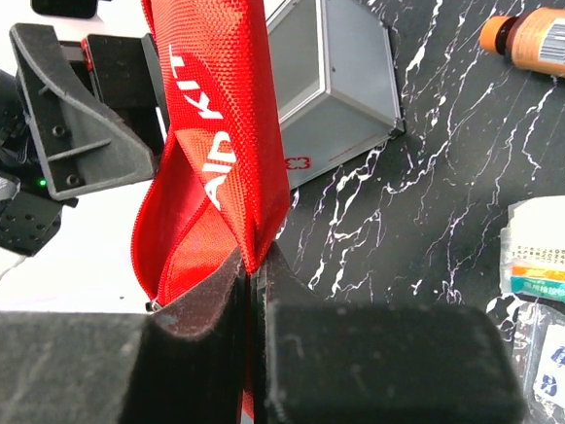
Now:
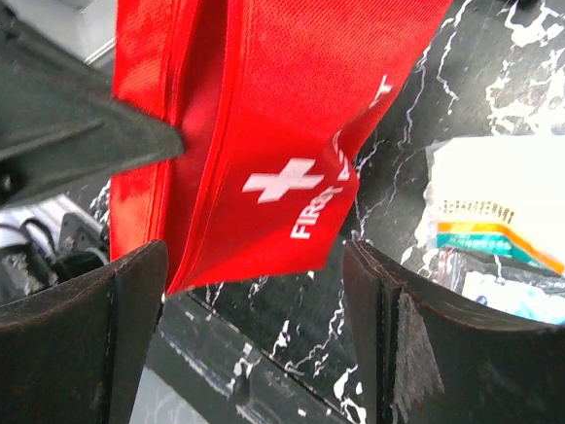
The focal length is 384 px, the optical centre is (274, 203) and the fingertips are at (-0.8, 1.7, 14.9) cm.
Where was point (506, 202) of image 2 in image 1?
out of view
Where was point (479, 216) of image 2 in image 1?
[555, 264]
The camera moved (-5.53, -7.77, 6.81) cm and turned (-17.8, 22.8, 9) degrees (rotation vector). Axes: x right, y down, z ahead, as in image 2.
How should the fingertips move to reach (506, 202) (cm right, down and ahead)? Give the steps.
Same point in image 1: out of view, so can't triangulate
Depth by eye: about 22.8 cm
Right of the camera = (x - centre x) * depth / focal length = (506 - 274) * 22.8 / 384 = 13.8 cm
Down from the camera = (y - centre y) * depth / focal length = (202 - 203) * 22.8 / 384 = -0.1 cm
Offset = (right, down, depth) - fingertips = (13.8, -0.1, 22.8) - (-0.8, 1.7, 14.9) = (14.6, -1.8, 7.9) cm
Is that point where the fingertips would close? no
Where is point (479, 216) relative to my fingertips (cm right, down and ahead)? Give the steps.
Same point in image 1: (555, 264)
Lens distortion: small
Corrected for the turn = (555, 264) rotated by (17.8, -22.8, -9) degrees = (364, 116)
Shift in x = 364 - 479 = -115 px
Pixels from centre = 364 - 274 = 90 px
Depth = (focal length * move right - pixels from centre * move ahead) / shift = (384 * (-5.53) - 90 * 6.81) / (-115) = (-2123.52 - 612.9) / (-115) = -2736.42 / (-115) = 23.8 cm
Right of the camera = (x - centre x) * depth / focal length = (479 - 274) * 23.8 / 384 = 12.7 cm
Down from the camera = (y - centre y) * depth / focal length = (216 - 203) * 23.8 / 384 = 0.8 cm
Offset = (right, down, depth) - fingertips = (12.7, 0.8, 23.8) - (-0.8, 1.7, 14.9) = (13.5, -0.9, 8.9) cm
Is that point where the fingertips would close? no
